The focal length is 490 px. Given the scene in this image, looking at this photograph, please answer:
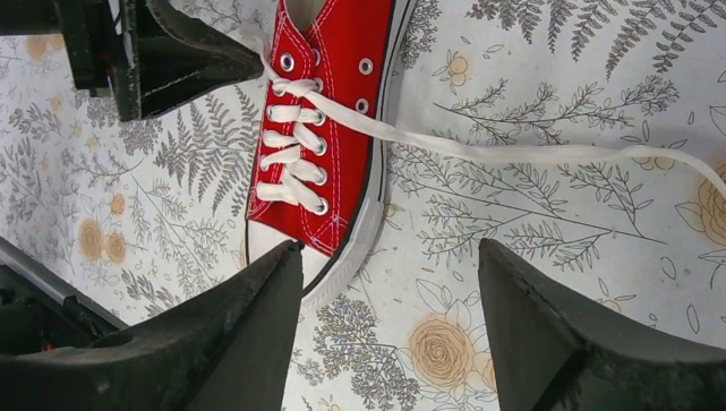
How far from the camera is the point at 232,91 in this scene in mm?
364

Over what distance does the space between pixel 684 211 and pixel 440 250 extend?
0.410 ft

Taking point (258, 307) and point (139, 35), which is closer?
point (258, 307)

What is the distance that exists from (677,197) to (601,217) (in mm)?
34

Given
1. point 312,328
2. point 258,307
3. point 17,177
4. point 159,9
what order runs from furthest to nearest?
point 17,177 → point 312,328 → point 159,9 → point 258,307

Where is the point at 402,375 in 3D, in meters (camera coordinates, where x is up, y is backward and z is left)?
(-0.103, -0.300, -0.024)

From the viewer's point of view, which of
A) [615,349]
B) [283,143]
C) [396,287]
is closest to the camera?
[615,349]

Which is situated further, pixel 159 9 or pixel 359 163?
pixel 359 163

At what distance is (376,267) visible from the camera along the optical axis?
0.305 m

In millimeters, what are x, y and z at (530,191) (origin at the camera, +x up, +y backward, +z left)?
(7, -252, -88)

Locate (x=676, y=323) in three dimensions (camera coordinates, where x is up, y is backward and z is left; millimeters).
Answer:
(-55, -219, -146)

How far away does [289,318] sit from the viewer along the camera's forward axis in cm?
13.2

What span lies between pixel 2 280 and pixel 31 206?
0.092 m

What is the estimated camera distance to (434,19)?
0.275 m

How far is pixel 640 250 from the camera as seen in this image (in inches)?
8.88

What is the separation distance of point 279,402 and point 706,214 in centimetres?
20.0

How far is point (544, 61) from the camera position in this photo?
24.4cm

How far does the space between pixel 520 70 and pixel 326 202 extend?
12.4 cm

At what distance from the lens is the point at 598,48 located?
230 mm

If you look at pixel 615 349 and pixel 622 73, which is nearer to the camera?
pixel 615 349

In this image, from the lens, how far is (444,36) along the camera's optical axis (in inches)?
10.71

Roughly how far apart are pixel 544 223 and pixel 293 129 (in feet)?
0.467

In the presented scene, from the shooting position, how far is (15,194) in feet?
1.800
